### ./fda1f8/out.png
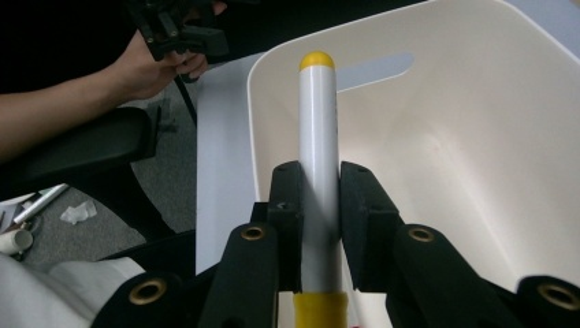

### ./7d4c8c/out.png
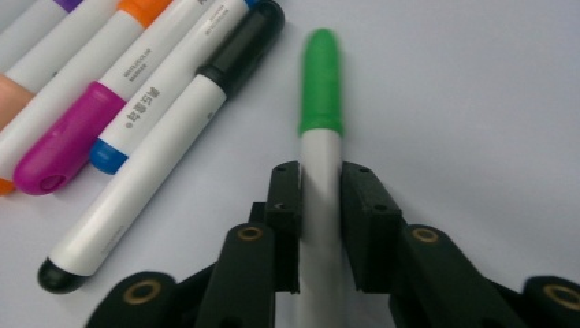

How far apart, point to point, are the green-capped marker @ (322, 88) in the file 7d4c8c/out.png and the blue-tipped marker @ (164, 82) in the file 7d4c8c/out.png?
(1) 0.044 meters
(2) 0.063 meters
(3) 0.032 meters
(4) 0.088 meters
2
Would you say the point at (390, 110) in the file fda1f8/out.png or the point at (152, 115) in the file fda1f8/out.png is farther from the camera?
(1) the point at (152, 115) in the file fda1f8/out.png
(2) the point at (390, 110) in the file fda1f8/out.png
1
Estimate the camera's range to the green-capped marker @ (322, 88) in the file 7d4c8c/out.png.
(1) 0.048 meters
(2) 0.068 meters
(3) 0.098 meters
3
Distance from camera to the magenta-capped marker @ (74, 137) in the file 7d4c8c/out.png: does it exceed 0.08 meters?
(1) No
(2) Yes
2
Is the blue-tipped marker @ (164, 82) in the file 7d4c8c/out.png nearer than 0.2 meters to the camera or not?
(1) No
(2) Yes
2
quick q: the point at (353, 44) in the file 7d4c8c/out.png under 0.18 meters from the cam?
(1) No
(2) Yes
2
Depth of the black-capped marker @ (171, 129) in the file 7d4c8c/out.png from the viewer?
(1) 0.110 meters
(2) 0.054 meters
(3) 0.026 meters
1
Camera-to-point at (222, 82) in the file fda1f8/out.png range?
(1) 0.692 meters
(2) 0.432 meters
2
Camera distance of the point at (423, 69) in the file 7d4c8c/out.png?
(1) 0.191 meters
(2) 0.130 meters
2
